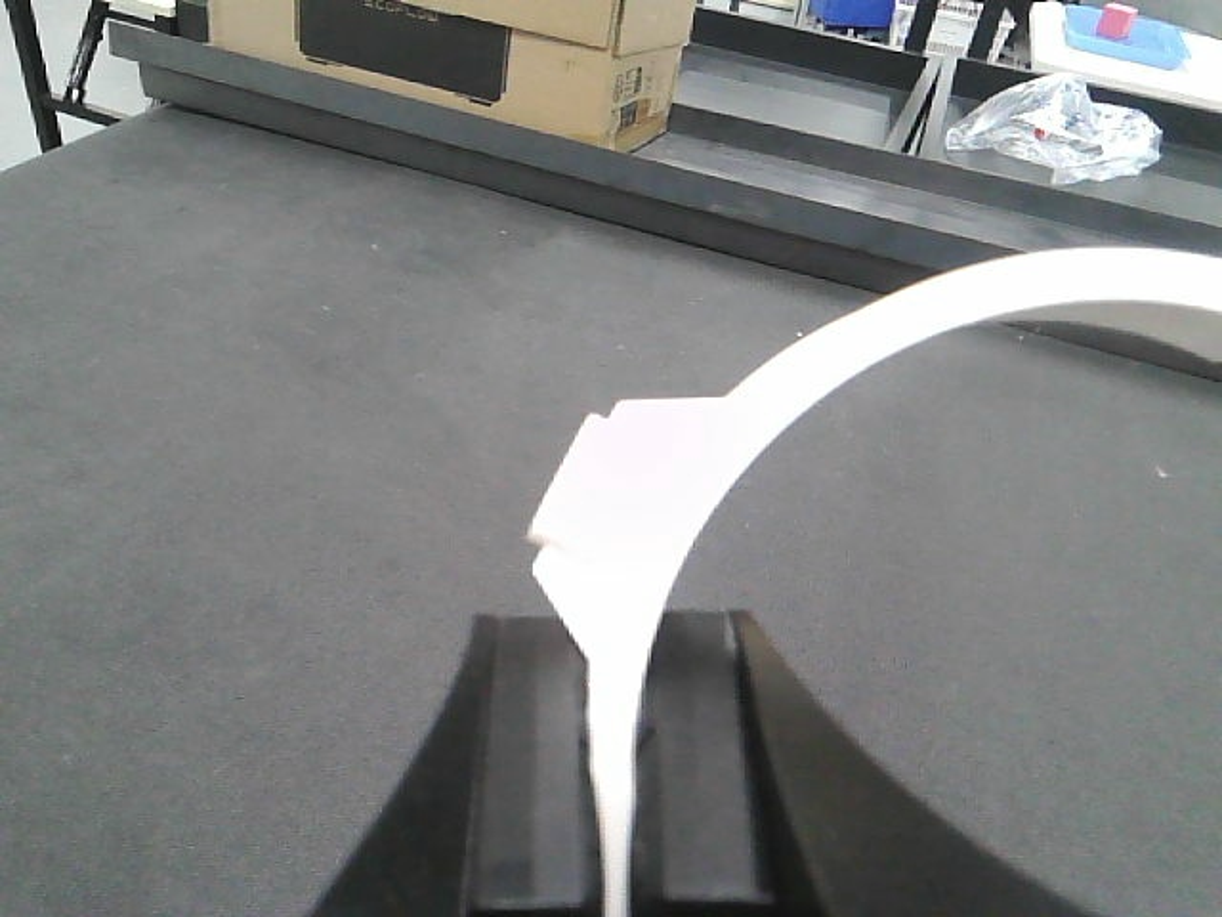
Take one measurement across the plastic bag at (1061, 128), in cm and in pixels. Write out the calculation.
Actual size ≈ 28.8 cm
Endpoints: (985, 104), (1157, 159)
Size in the image = √((1157 - 985)² + (159 - 104)²) = 181 px
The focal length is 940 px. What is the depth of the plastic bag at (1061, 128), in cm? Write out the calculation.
Depth = focal length × actual size / size in the image = 940 × 28.8 / 181 = 149.6 cm
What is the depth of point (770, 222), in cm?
95.9
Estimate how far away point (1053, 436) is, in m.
0.800
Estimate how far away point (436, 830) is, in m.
0.077
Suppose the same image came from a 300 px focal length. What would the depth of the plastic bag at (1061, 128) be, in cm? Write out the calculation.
Depth = focal length × actual size / size in the image = 300 × 28.8 / 181 = 47.7 cm
